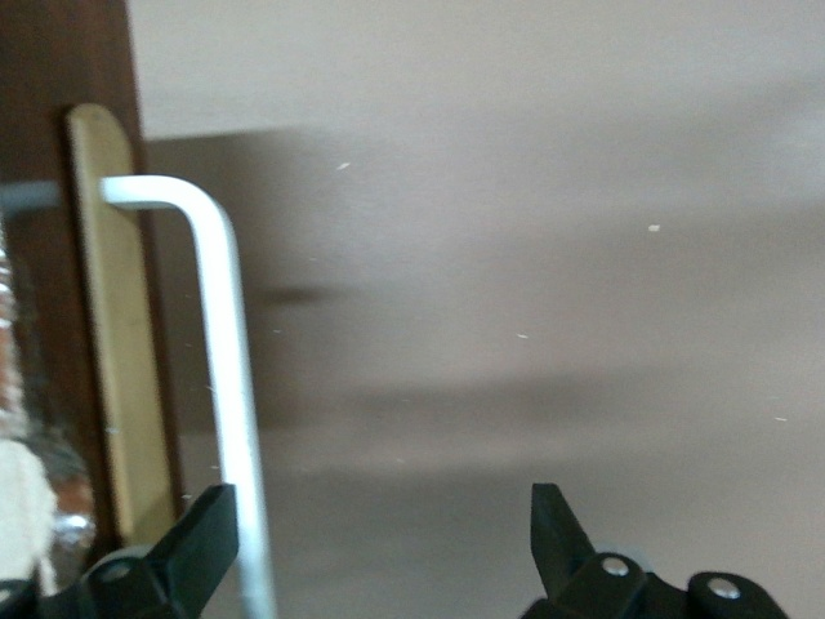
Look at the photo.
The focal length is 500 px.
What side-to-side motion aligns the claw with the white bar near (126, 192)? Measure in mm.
Left: 76 millimeters.
